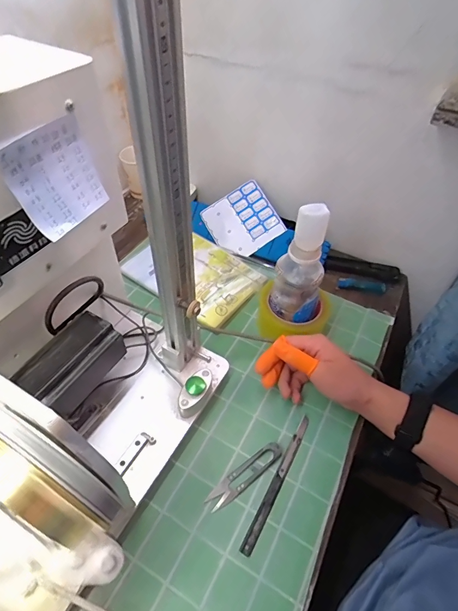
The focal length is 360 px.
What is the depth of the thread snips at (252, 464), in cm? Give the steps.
Edges: (211, 511), (282, 449)
Actual span across the view ~ 10.7 cm
Apparent span = sqrt((282 - 211)**2 + (511 - 449)**2) = 94 px
Distance = focal length * actual span / apparent span = 360 * 10.7 / 94 = 41.0 cm
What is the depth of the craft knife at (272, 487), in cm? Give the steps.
Edges: (306, 417), (244, 554)
Actual span across the view ~ 17.1 cm
Apparent span = sqrt((306 - 244)**2 + (554 - 417)**2) = 150 px
Distance = focal length * actual span / apparent span = 360 * 17.1 / 150 = 41.0 cm
